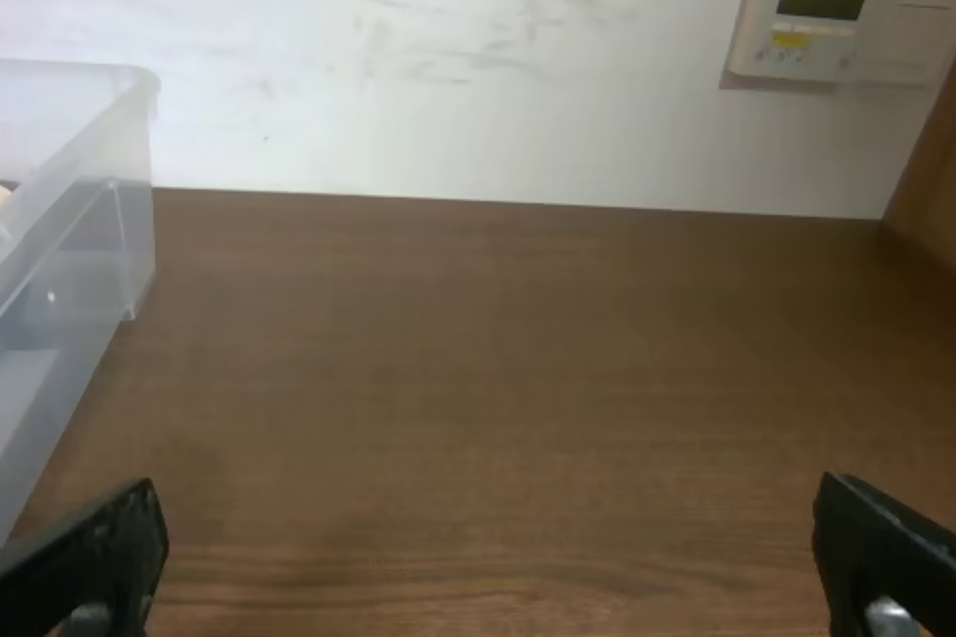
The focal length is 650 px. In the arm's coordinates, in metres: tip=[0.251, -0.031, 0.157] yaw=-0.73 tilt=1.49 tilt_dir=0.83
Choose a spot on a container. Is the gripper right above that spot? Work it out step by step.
Container: at (52, 219)
Going straight down, the gripper lands: below the image
Offset right in the image ≈ -0.174 m
Offset up in the image ≈ 0.179 m
Image right, in the arm's axes = (cos(yaw), sin(yaw)) = (cos(-0.73), sin(-0.73)) = (0.745, -0.667)
Image up, in the arm's axes = (-sin(yaw), cos(yaw)) = (0.667, 0.745)
Move = offset right × image right + offset up × image up = -0.174 × (0.745, -0.667) + 0.179 × (0.667, 0.745) = (-0.010, 0.249) m
New position = tip + move = (0.251, -0.031) + (-0.010, 0.249) = (0.241, 0.218) m
Distance to move = √((-0.010)² + 0.249²) = 0.249 m
Lined up (within 0.02 m)? 0.249 ≥ 0.02, so no
